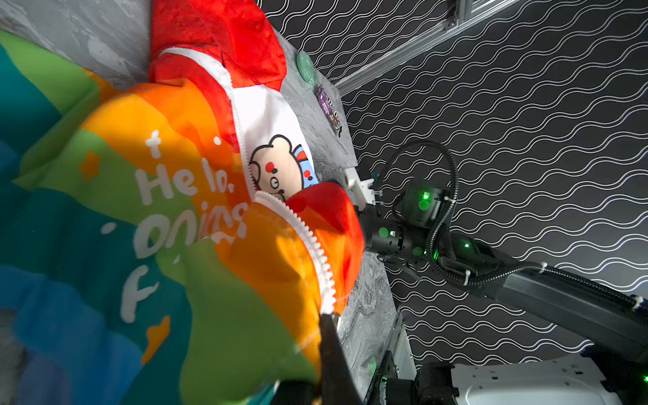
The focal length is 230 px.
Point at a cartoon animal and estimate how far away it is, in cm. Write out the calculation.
Position in the image: (275, 166)
Opposite edges: (252, 153), (303, 177)
Size in pixels = sqrt((303 - 252)**2 + (177 - 153)**2) = 56 px
Actual size ~ 6.3 cm
Depth = focal length * actual size / size in pixels = 230 * 6.3 / 56 = 25.9 cm
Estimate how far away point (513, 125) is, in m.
0.587
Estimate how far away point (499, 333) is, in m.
0.596
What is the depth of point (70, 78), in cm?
15.4
